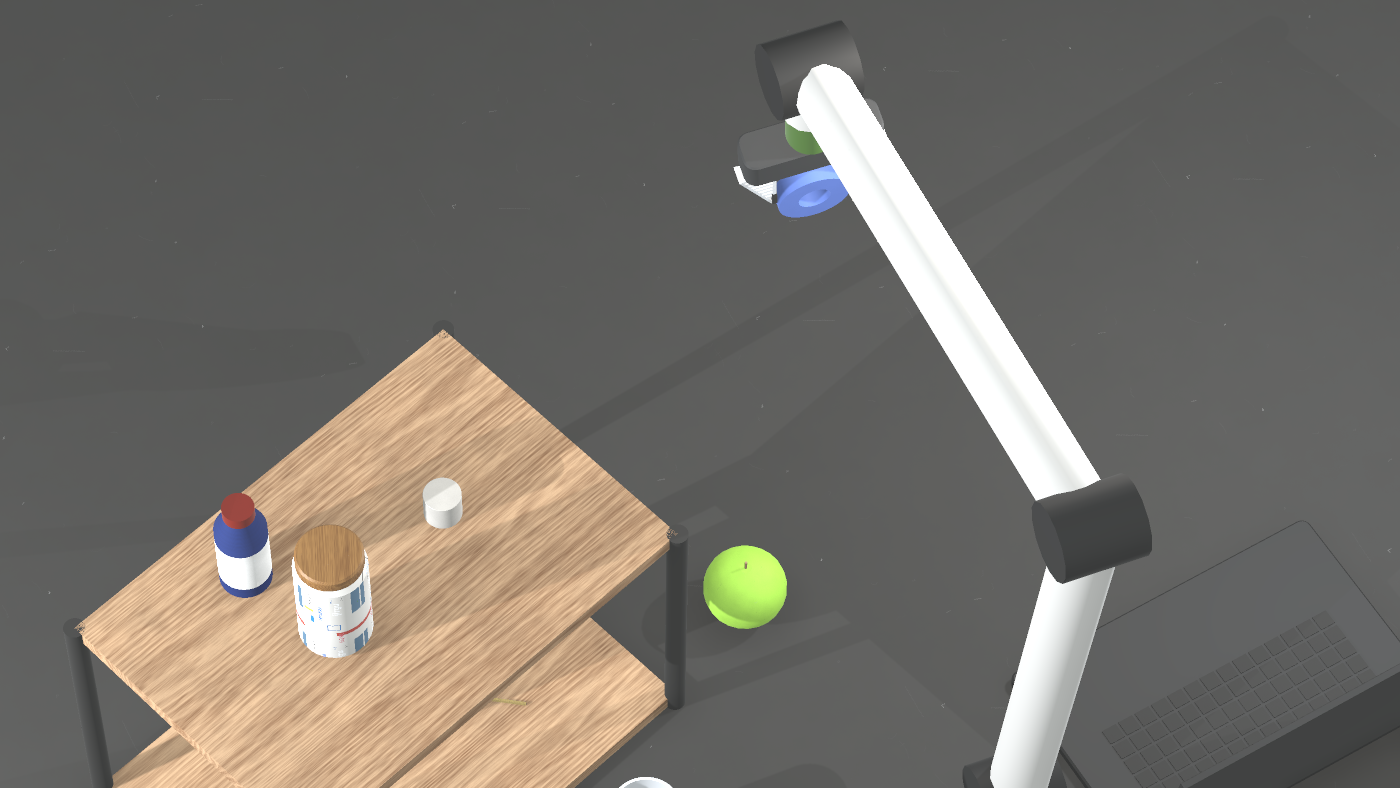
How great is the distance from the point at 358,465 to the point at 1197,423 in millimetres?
914

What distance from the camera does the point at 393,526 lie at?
4795mm

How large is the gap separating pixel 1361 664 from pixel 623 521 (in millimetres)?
781

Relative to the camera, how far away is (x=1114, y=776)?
5.013m

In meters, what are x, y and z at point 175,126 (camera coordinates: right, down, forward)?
(-0.545, -0.278, 5.418)

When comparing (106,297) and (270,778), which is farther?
(106,297)

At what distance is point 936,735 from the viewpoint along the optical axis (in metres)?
5.048

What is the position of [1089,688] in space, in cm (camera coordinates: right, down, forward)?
(37.8, 28.6, 506.4)

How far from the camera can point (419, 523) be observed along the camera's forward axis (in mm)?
4797

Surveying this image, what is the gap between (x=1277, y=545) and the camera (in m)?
5.152

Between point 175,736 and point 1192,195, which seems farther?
point 1192,195

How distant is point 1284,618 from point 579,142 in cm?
90.0

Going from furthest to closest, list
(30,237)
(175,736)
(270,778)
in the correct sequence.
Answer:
(30,237) → (175,736) → (270,778)

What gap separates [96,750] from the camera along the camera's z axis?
16.119 feet

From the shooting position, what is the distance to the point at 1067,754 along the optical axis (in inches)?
197.85

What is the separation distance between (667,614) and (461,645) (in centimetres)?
25.9

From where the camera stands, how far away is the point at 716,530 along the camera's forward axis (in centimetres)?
516.7
